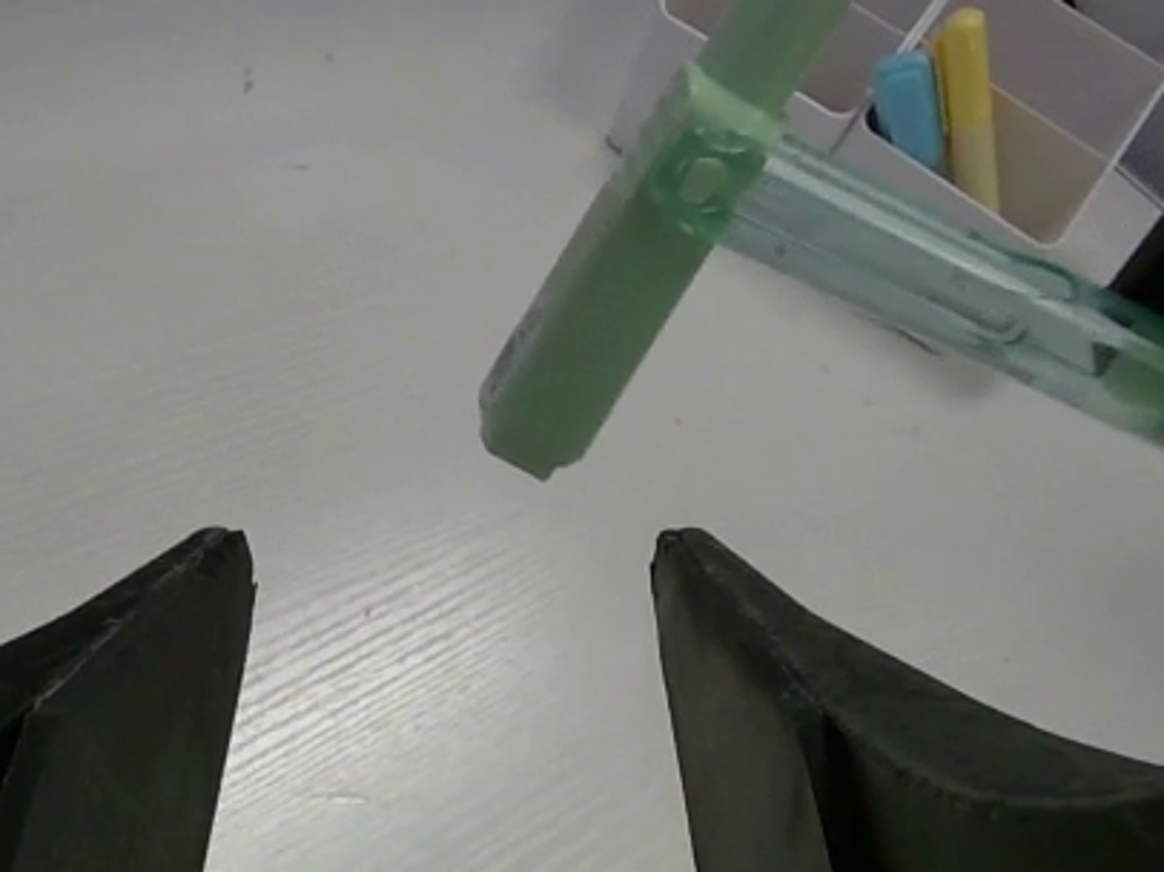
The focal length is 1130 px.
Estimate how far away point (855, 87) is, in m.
0.476
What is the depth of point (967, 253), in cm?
11.8
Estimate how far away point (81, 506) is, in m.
0.329
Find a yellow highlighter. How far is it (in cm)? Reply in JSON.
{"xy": [959, 50], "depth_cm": 41.8}
